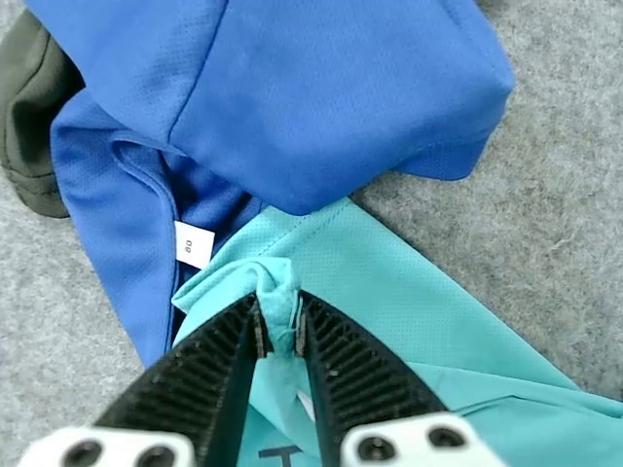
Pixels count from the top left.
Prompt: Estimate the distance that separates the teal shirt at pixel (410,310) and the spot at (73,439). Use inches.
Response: 4.7 in

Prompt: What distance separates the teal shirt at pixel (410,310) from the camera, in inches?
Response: 6.4 in

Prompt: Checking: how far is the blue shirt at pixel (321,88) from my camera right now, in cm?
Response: 12.5 cm

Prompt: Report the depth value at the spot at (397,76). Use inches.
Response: 4.7 in

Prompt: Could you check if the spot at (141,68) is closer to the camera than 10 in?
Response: yep

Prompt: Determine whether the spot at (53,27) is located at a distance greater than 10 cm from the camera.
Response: yep

